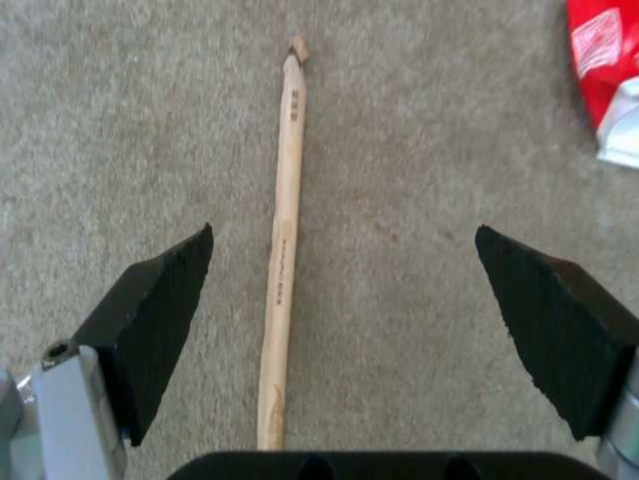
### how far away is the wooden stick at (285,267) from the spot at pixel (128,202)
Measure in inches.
5.3 inches.

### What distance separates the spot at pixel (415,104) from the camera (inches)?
10.4 inches.

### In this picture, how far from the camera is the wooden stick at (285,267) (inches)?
9.2 inches.

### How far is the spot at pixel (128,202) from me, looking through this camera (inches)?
10.1 inches.

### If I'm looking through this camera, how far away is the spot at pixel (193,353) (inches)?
9.4 inches.

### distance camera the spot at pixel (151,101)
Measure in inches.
10.5 inches.

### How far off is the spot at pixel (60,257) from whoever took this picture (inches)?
9.9 inches.

